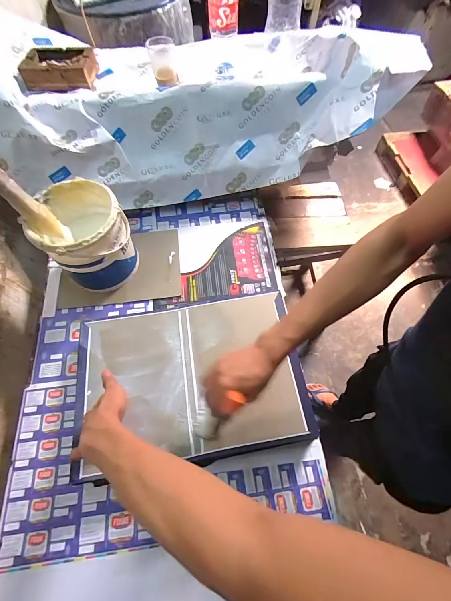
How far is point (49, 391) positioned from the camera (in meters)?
0.589

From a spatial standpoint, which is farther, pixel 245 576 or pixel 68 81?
pixel 68 81

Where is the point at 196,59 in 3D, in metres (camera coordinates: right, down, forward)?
(-0.077, -0.650, 0.753)

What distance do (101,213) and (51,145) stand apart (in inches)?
7.34

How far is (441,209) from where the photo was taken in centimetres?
31.7

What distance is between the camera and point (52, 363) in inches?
24.18

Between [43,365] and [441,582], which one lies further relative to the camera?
[43,365]

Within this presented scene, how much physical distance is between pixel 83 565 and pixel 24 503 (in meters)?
0.152

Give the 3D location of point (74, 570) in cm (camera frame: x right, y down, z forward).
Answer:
(-25.1, 44.9, 46.4)

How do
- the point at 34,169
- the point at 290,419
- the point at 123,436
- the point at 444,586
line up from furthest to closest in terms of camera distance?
the point at 34,169
the point at 290,419
the point at 123,436
the point at 444,586

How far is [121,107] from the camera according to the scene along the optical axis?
0.674 meters

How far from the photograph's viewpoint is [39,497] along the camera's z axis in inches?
20.09

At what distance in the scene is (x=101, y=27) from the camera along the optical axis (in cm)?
115.6

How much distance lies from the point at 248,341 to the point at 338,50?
723 mm

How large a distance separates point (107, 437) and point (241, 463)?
1.012ft

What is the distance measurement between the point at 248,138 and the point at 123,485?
0.766 meters

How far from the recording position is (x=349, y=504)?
1.158 metres

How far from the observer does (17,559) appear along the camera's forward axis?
47.2 centimetres

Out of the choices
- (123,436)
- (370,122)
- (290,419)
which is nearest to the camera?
(123,436)

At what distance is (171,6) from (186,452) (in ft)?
5.433

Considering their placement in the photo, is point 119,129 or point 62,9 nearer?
point 119,129

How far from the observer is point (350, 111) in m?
0.629

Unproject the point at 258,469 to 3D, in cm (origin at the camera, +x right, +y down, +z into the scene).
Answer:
(6.3, 32.2, 53.1)
